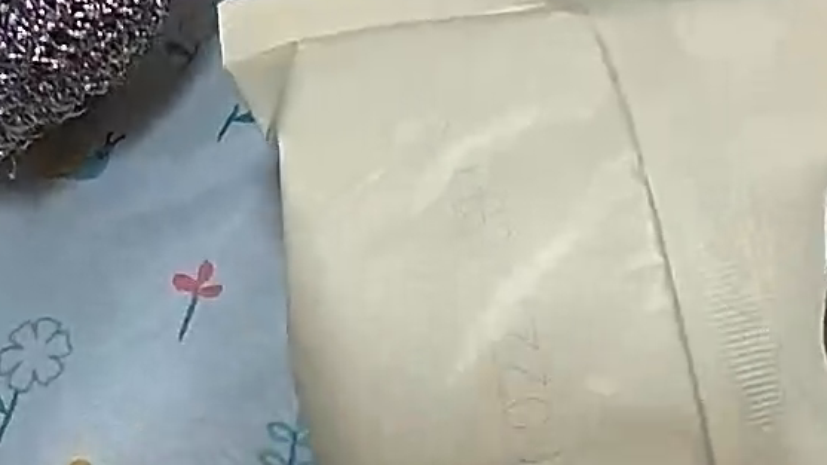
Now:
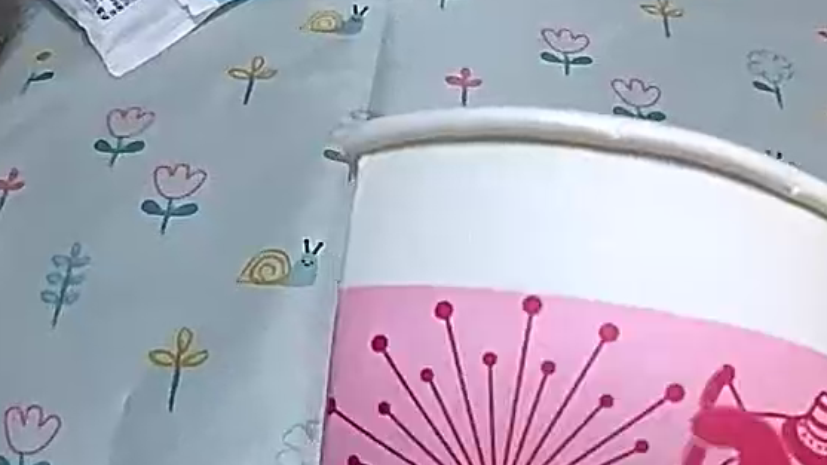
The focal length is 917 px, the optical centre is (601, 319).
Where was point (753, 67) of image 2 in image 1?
out of view
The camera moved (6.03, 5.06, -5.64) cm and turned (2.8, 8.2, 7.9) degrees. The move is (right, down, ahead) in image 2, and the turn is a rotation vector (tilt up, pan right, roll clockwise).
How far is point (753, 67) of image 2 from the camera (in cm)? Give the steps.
Match in image 1: out of view, so can't triangulate
Depth ≈ 28.8 cm
